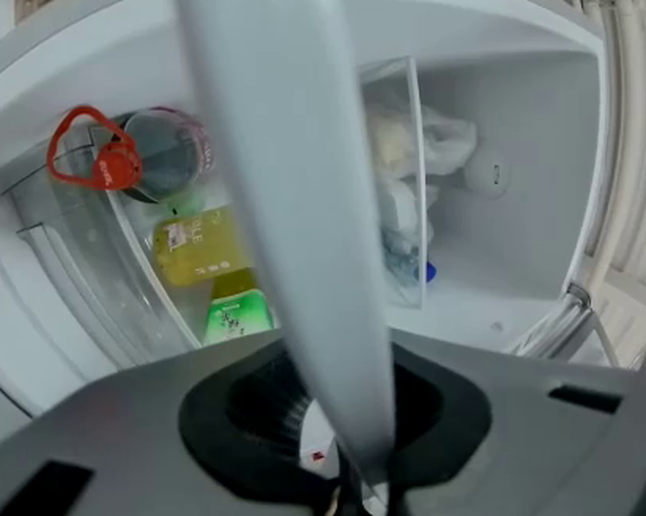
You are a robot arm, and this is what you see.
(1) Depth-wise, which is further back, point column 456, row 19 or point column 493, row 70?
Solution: Point column 493, row 70
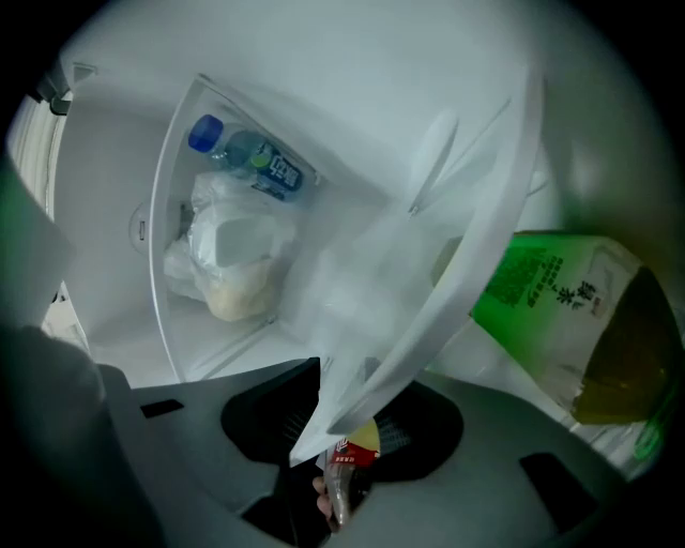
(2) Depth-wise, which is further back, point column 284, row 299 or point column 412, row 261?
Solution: Point column 284, row 299
